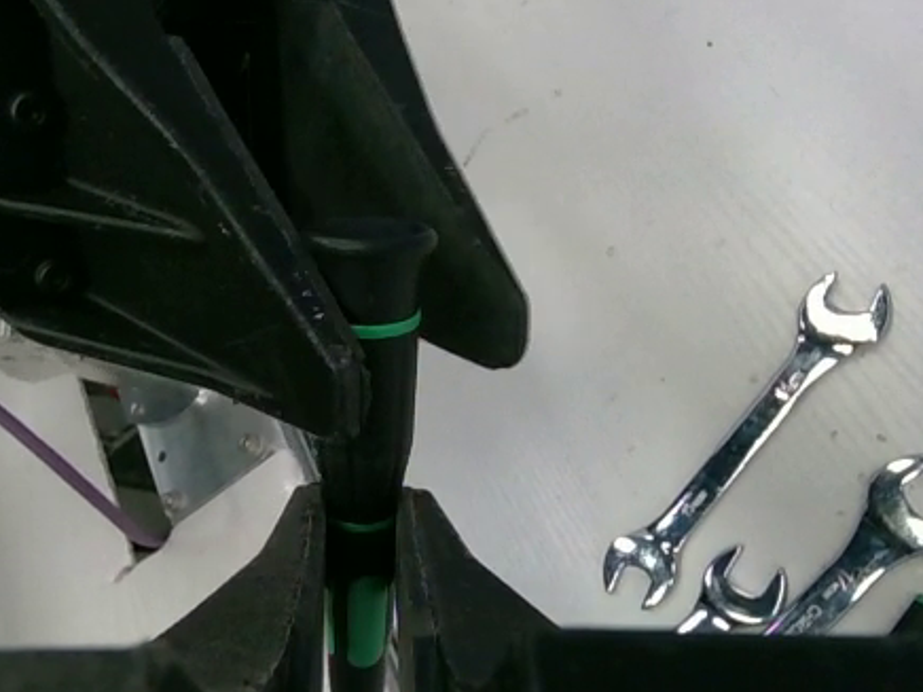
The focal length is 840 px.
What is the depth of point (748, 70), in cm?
36.6
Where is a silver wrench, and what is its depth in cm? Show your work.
Location: (828, 331)
Edge pixels: (634, 566), (844, 314)
Span in the image = sqrt((844 - 634)**2 + (566 - 314)**2) = 328 px
Physical span ~ 12.8 cm
Depth = focal length * physical span / span in the image = 840 * 12.8 / 328 = 32.8 cm
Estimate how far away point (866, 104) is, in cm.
33.7
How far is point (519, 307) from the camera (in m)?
0.141
